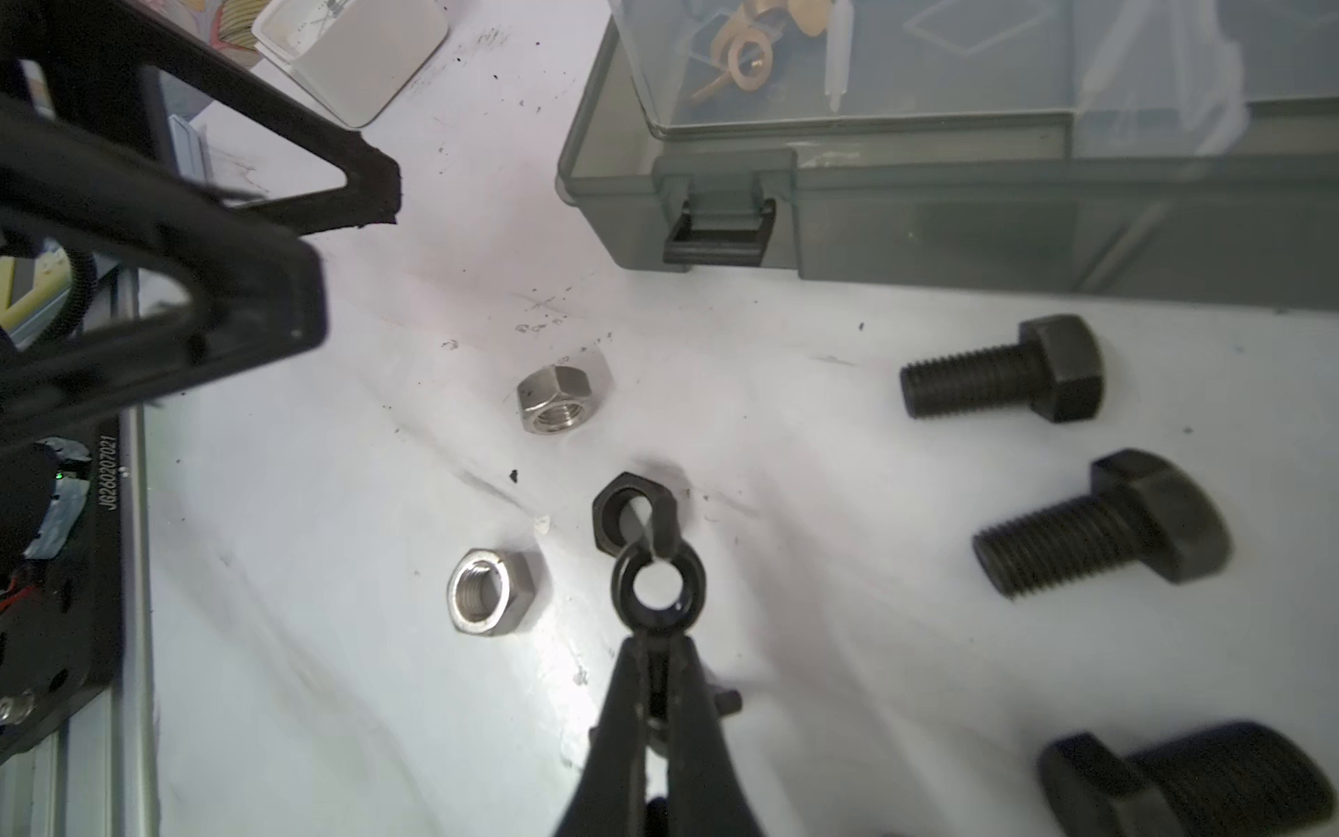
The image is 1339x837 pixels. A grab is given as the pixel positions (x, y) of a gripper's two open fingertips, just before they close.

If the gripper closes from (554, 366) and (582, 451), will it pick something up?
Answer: Yes

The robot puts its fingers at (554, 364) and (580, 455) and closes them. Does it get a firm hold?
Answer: Yes

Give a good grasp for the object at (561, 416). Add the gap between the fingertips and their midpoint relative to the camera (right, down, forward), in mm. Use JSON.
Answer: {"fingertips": [[545, 350], [580, 478]], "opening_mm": 50, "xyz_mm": [-32, 5, 167]}

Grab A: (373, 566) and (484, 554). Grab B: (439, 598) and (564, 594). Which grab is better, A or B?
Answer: B

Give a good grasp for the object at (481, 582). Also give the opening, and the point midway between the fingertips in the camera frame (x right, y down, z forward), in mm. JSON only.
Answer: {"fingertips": [[491, 676], [506, 515]], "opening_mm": 46, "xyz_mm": [-50, 61, 155]}

